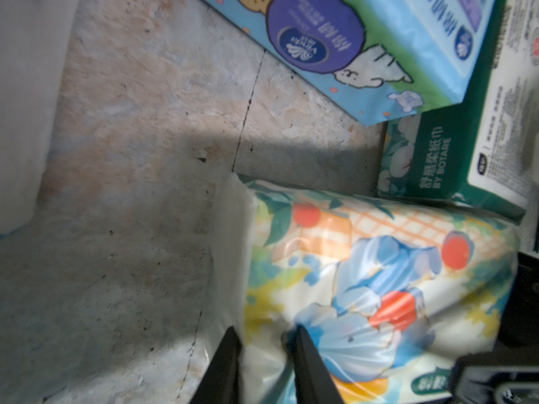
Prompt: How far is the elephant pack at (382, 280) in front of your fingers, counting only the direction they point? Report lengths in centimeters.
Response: 0.8

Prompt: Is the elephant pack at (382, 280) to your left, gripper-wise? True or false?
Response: false

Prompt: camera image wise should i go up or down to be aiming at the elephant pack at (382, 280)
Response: up

